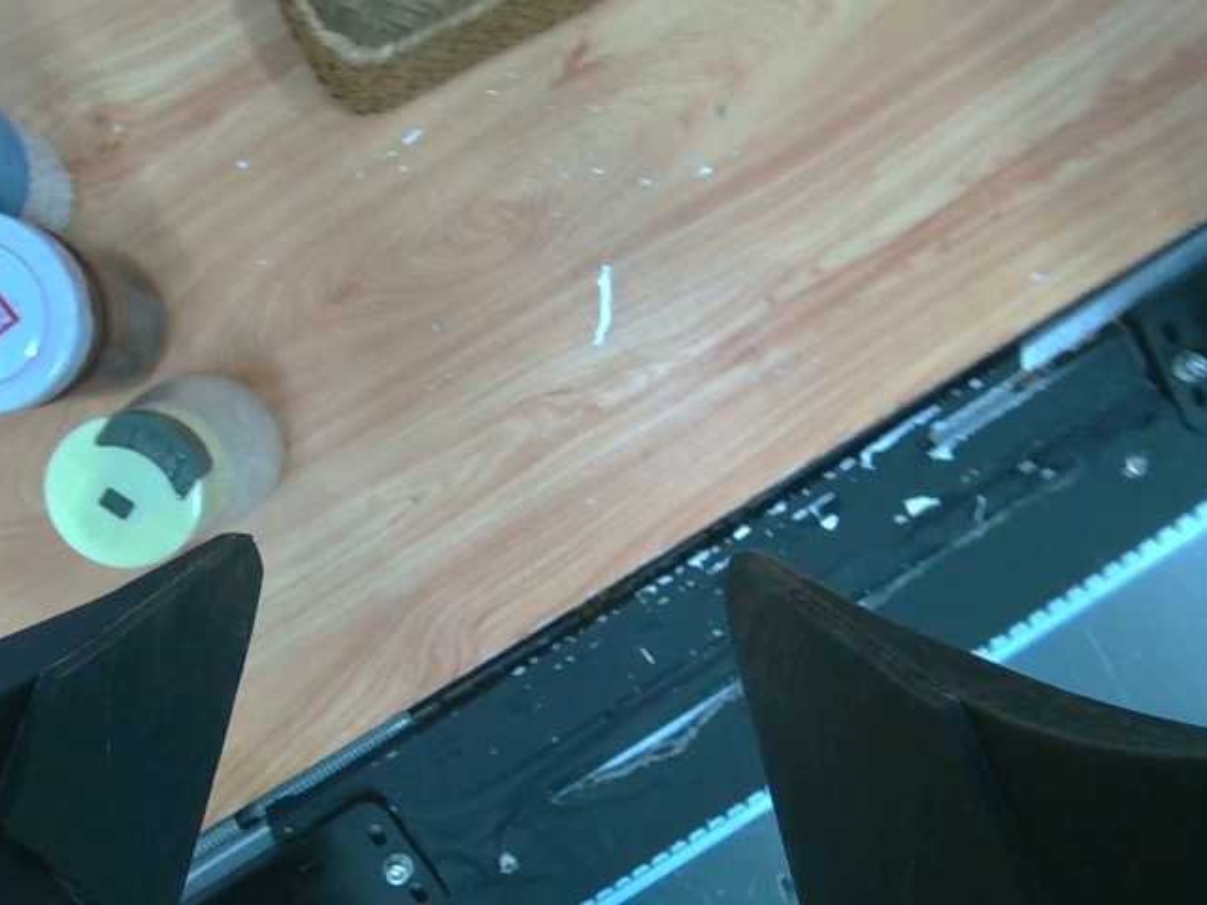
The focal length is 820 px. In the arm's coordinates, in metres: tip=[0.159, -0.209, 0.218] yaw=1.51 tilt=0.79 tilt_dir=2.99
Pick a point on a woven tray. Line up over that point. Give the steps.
Woven tray: pixel (385, 46)
Spot straight below the gripper: (451, 461)
Gap right in the picture ≈ -0.026 m
Gap up in the picture ≈ 0.147 m
Picture right, in the arm's axes = (cos(yaw), sin(yaw)) = (cos(1.51), sin(1.51)) = (0.061, 0.998)
Picture up, in the arm's axes = (-sin(yaw), cos(yaw)) = (-0.998, 0.061)
Move = gap right × picture right + gap up × picture up = -0.026 × (0.061, 0.998) + 0.147 × (-0.998, 0.061) = (-0.148, -0.017) m
Goal = tip + move = (0.159, -0.209) + (-0.148, -0.017) = (0.011, -0.226) m
Length of the move = √((-0.148)² + (-0.017)²) = 0.149 m
Lined up before the move (within 0.02 m)? 0.149 ≥ 0.02, so no
